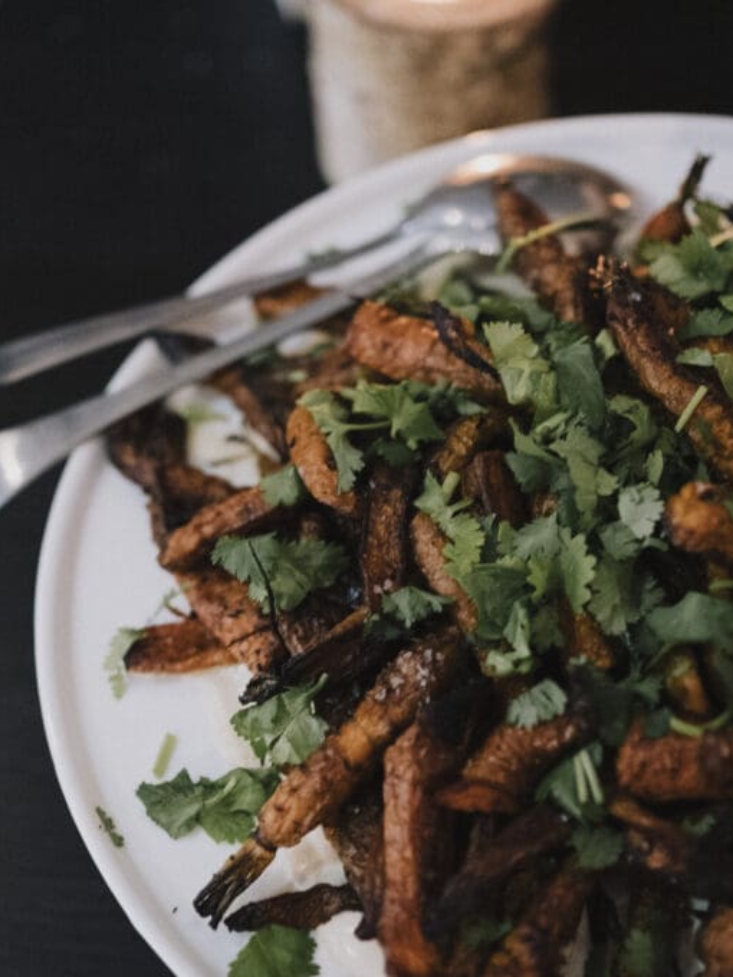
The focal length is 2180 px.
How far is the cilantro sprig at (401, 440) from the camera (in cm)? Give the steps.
Endpoints: (336, 471), (484, 412)
Real size ≈ 3.9 cm
Apparent size = √((484 - 336)² + (471 - 412)²) = 159 px
Distance = focal length · real size / apparent size = 2180 · 3.9 / 159 = 53.5 cm
